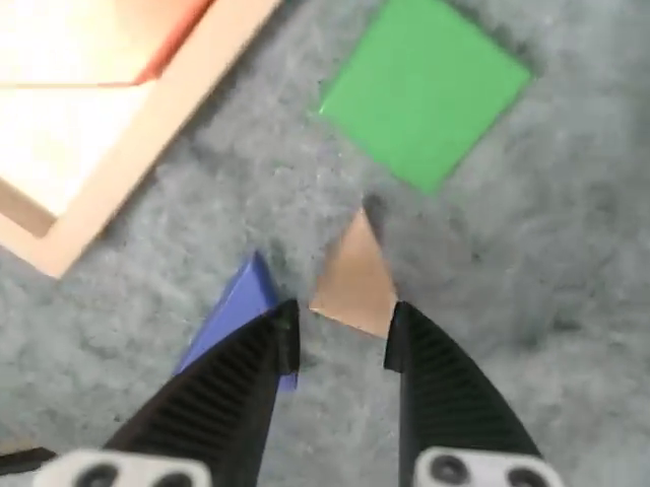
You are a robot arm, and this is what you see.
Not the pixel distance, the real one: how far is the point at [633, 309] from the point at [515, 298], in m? 0.035 m
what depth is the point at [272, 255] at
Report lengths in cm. 13.3 cm
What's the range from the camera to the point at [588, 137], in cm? 11.5 cm
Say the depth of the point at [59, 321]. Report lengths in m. 0.147 m
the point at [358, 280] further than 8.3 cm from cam yes
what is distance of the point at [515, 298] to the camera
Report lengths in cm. 13.8 cm
